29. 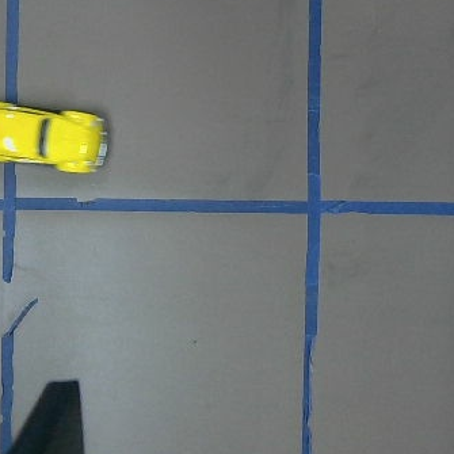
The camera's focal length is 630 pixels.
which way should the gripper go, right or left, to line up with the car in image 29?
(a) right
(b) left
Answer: (b)
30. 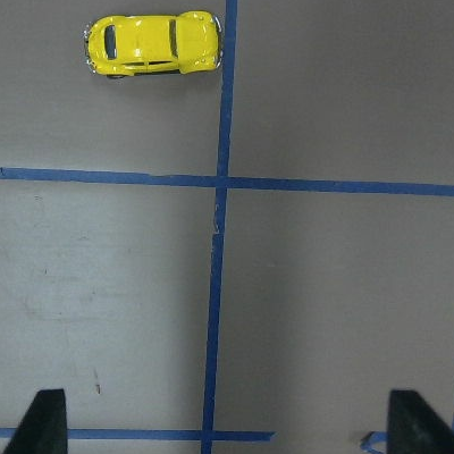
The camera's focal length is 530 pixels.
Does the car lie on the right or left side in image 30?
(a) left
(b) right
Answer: (a)
